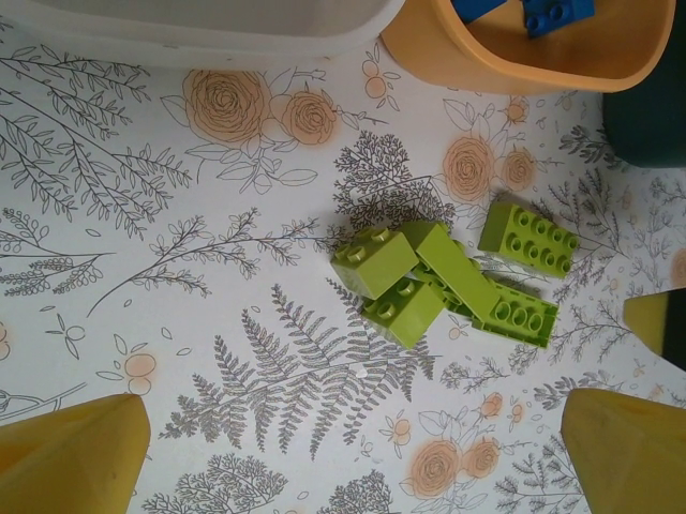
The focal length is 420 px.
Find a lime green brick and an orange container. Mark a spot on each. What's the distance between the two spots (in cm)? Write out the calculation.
Lime green brick: at (516, 235), depth ≈ 25.4 cm
Orange container: at (606, 53), depth ≈ 24.0 cm
Difference in the image plane ≈ 11.6 cm
Depth difference = 25.4 - 24.0 = 1.4 cm
Distance = sqrt(difference in the image plane^2 + depth difference^2) = sqrt(11.6^2 + 1.4^2) = 11.7 cm
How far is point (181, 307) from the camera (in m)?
0.20
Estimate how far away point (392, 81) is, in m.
0.23
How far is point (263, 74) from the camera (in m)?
0.20
